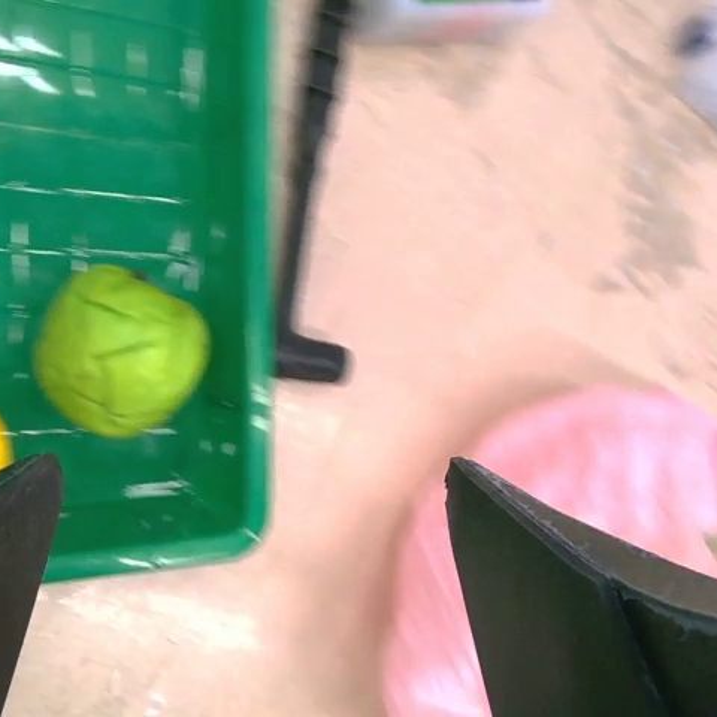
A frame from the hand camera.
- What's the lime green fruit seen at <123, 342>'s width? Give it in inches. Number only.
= 2.5
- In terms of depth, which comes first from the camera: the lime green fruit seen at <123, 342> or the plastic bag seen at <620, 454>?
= lime green fruit
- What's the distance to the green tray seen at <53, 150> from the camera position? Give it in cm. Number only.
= 28.3
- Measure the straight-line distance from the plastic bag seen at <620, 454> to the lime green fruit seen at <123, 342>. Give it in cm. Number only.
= 29.5
